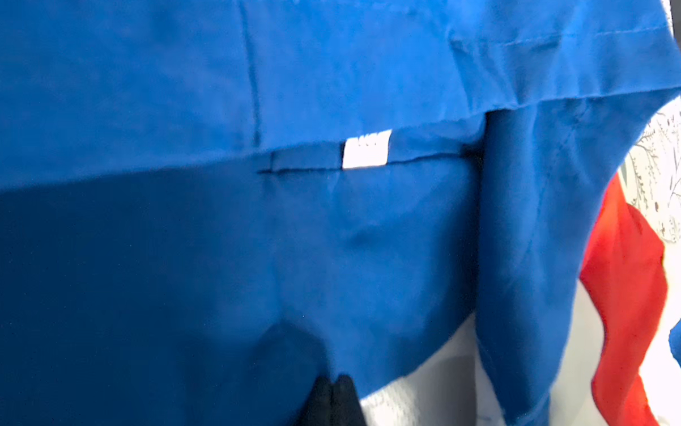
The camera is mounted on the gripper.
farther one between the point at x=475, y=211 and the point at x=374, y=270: The point at x=475, y=211
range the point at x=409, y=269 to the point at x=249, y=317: 5 cm
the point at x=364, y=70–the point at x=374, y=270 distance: 6 cm
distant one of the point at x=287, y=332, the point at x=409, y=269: The point at x=409, y=269
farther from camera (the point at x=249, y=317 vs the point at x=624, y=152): The point at x=624, y=152
